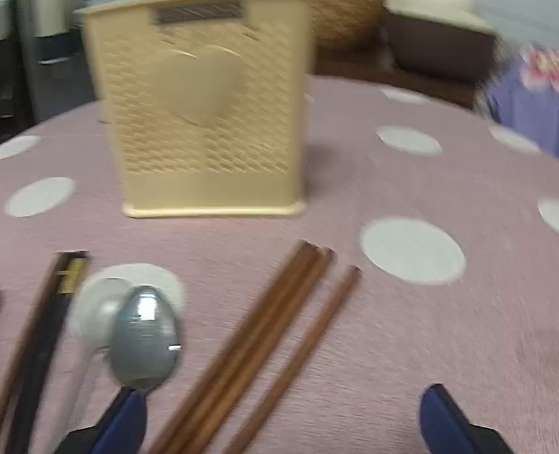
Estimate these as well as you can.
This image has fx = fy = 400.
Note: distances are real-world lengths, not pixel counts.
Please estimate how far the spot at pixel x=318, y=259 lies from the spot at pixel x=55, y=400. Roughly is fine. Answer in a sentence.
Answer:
Measured in 3D, the distance from the spot at pixel x=318, y=259 to the spot at pixel x=55, y=400 is 16 centimeters.
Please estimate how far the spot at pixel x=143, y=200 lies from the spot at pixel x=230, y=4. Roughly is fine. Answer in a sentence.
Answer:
Measured in 3D, the distance from the spot at pixel x=143, y=200 to the spot at pixel x=230, y=4 is 15 centimeters.
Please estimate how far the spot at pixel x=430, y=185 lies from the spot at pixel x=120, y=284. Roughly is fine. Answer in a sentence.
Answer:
Measured in 3D, the distance from the spot at pixel x=430, y=185 to the spot at pixel x=120, y=284 is 26 centimeters.
